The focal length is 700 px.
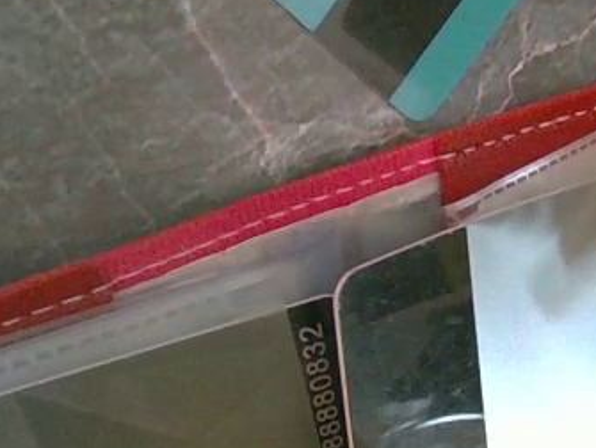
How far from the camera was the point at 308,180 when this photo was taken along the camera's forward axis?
85 mm

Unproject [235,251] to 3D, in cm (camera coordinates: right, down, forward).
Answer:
(-0.7, 0.3, 8.0)

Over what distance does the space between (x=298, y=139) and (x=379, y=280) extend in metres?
0.020

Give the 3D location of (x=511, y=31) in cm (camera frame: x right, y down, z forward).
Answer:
(2.8, -2.5, 9.1)

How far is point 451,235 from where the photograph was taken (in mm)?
90

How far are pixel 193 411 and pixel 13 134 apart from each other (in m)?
0.035

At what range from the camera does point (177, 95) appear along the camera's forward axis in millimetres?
81

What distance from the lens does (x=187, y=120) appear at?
3.22 inches

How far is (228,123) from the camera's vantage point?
8.3 centimetres

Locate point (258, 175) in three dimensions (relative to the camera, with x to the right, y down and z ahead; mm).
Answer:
(-4, -6, 86)

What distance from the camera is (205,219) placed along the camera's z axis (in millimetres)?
82

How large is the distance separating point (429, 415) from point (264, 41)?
53mm

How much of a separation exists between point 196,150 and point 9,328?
2.7 cm

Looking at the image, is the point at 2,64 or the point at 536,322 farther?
the point at 536,322

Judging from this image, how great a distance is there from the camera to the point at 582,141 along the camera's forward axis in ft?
0.308

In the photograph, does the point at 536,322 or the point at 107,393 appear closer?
the point at 107,393

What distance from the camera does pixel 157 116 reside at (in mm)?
81

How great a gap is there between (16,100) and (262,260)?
30 mm

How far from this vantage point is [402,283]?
0.289ft
